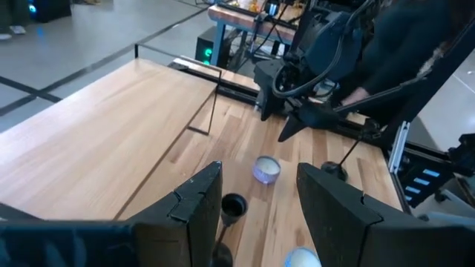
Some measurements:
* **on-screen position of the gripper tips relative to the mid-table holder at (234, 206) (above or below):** above
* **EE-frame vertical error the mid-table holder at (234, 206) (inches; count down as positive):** +4.9
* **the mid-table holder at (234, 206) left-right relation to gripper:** left
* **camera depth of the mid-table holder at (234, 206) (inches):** 11.4
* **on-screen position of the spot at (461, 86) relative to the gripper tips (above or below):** above
